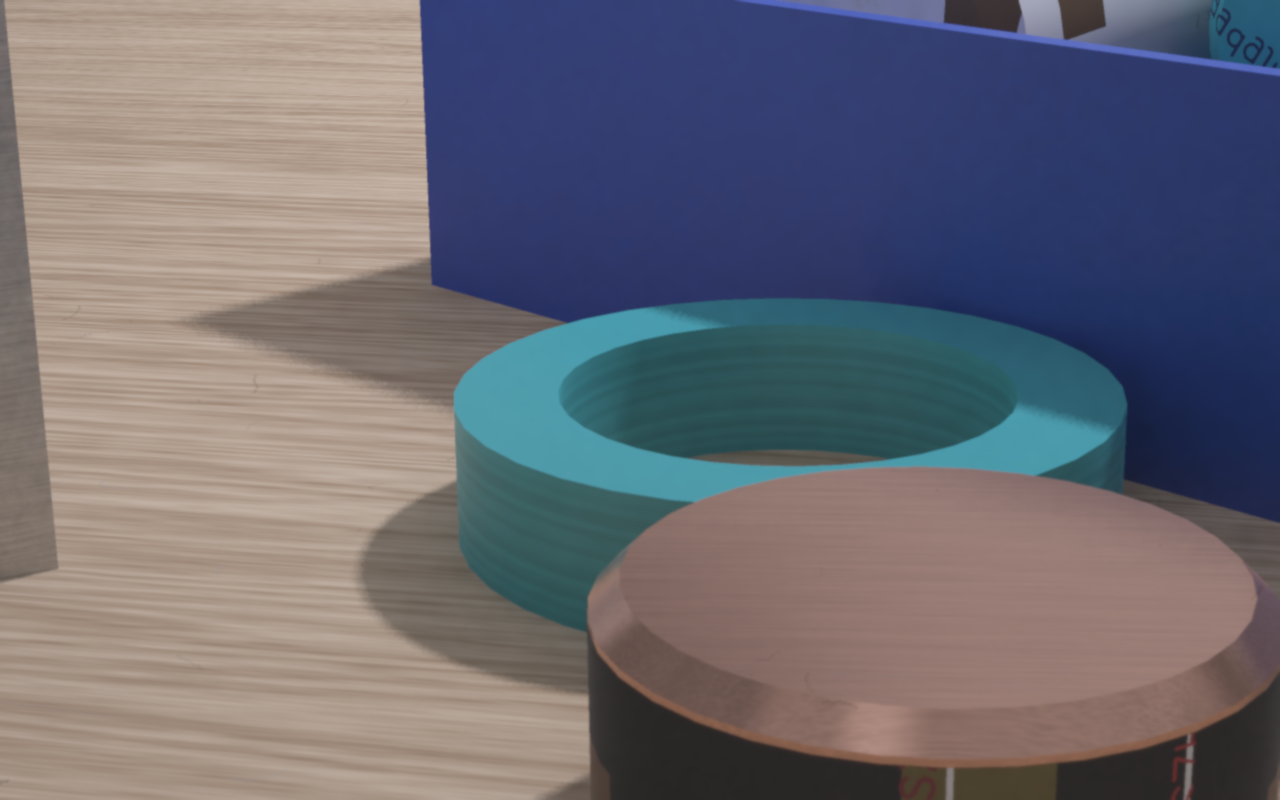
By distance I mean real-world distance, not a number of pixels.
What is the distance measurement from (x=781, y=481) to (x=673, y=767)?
64mm

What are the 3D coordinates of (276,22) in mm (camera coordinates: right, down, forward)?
(-137, -142, 916)

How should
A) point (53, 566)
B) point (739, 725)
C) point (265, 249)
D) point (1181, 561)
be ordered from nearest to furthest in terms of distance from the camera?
point (739, 725), point (1181, 561), point (53, 566), point (265, 249)

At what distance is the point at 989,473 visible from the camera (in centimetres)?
33.1

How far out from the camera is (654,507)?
35.6 cm

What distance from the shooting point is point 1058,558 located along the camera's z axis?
30.1cm

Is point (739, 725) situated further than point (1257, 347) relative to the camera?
No

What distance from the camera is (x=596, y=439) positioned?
38.0 centimetres

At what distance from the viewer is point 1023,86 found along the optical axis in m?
0.425

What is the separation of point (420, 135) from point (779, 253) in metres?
0.262

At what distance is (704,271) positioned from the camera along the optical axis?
49.3 centimetres

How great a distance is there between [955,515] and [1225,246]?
11.1 cm

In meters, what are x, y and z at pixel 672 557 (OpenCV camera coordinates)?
(0.004, 0.020, 0.303)

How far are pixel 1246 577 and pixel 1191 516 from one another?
0.119 meters

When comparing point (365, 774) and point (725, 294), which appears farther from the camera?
point (725, 294)

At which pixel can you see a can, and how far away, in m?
(931, 647), 0.276 m

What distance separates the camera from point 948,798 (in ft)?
0.852

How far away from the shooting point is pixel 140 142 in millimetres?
713
